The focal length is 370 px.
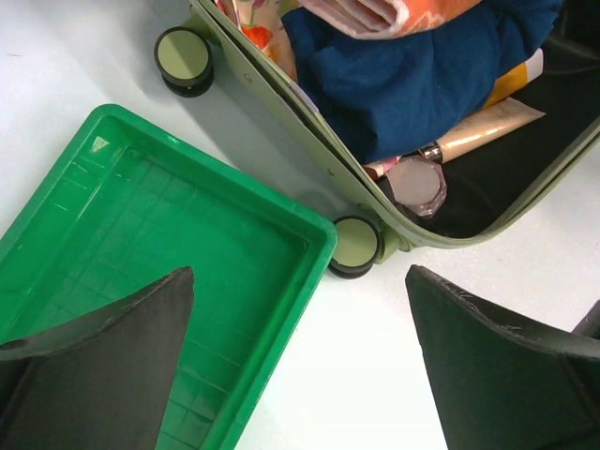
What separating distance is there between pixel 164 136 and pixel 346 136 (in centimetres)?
16.3

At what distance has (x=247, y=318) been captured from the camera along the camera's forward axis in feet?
1.20

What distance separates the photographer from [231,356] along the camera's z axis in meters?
0.36

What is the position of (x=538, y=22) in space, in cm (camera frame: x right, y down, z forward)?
(24.0, -20.8, 36.8)

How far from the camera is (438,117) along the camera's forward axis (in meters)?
0.35

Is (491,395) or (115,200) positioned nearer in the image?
(491,395)

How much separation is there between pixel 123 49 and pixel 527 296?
0.53 meters

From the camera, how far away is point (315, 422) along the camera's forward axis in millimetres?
360

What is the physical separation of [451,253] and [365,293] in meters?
0.11

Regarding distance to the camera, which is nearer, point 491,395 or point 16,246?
point 491,395

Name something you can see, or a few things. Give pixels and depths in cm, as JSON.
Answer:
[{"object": "cream tube", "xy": [483, 131], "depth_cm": 39.4}, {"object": "small round faceted jar", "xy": [417, 183], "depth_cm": 36.7}]

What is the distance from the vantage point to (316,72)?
33.0 cm

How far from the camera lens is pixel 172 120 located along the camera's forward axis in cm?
38.9

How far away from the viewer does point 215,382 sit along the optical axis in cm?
35.1

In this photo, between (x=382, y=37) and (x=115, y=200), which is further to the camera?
(x=115, y=200)

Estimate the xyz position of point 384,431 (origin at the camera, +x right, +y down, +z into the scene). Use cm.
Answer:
(8.4, 20.8, 36.8)

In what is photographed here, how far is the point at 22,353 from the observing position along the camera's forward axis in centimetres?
7.1

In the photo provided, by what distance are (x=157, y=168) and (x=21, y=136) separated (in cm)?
13.8
